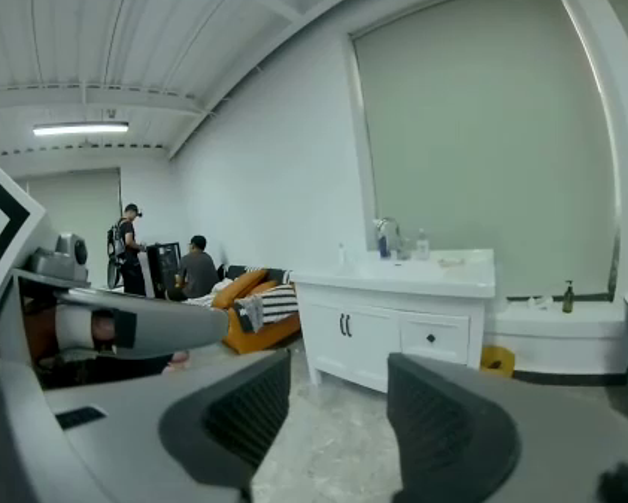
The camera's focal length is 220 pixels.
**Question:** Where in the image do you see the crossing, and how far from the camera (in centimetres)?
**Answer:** The camera can't see the crossing from here.

**Question:** Where in the image do you see the vanity, and how far from the camera (in centimetres)?
**Answer:** 403,323, 89 cm

